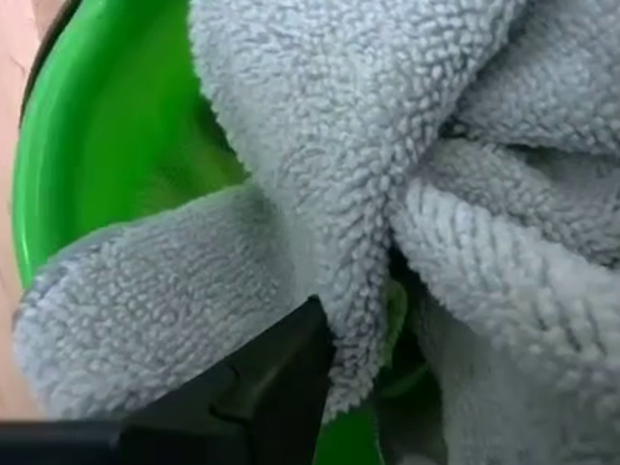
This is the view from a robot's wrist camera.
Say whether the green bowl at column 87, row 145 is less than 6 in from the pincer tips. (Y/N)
Y
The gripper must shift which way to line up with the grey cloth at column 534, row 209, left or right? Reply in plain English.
For alignment with the grey cloth at column 534, row 209, the direction of travel is right.
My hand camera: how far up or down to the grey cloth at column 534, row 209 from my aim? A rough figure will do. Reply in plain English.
The up/down move of the end effector in its own frame that lines it up with the grey cloth at column 534, row 209 is 1 in up.
